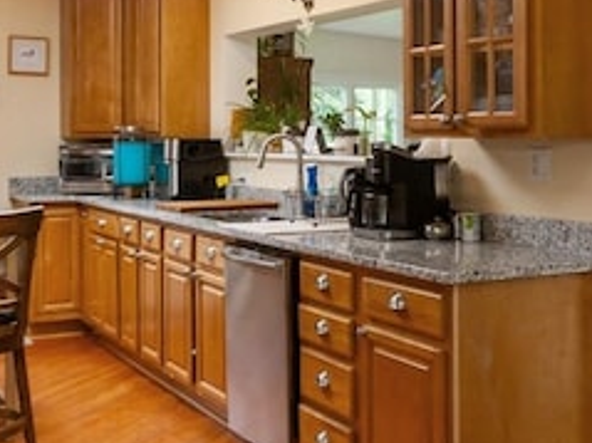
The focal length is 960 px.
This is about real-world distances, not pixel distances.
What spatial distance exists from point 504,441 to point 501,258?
53 cm

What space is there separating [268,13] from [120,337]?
191 cm

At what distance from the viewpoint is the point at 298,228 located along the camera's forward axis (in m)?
3.94

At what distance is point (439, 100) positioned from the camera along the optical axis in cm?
321

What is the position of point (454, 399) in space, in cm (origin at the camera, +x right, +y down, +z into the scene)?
(44, 49, 268)

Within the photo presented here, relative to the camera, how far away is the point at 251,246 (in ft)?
12.2

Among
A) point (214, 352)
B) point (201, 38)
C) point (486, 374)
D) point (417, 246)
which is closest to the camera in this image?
point (486, 374)

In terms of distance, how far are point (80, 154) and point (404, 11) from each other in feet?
11.5

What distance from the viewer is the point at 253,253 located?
365cm

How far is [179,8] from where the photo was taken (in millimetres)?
5627

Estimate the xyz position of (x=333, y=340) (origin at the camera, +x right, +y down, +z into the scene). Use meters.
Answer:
(0.13, 0.39, 3.23)

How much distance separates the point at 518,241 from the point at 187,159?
2.62 meters

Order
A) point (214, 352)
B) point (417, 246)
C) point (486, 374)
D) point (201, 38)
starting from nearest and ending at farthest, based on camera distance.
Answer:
1. point (486, 374)
2. point (417, 246)
3. point (214, 352)
4. point (201, 38)

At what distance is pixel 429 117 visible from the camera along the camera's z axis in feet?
10.7

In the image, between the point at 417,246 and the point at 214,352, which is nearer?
the point at 417,246

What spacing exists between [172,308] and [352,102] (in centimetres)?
275

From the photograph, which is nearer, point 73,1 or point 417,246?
point 417,246

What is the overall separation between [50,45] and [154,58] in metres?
1.21

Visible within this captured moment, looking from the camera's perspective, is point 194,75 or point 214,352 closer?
point 214,352

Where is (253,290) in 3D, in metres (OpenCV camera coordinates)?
(-0.15, 0.25, 3.65)

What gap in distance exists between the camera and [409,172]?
3.50 meters

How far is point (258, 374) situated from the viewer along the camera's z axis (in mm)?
3678

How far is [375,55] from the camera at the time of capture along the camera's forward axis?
7.34m
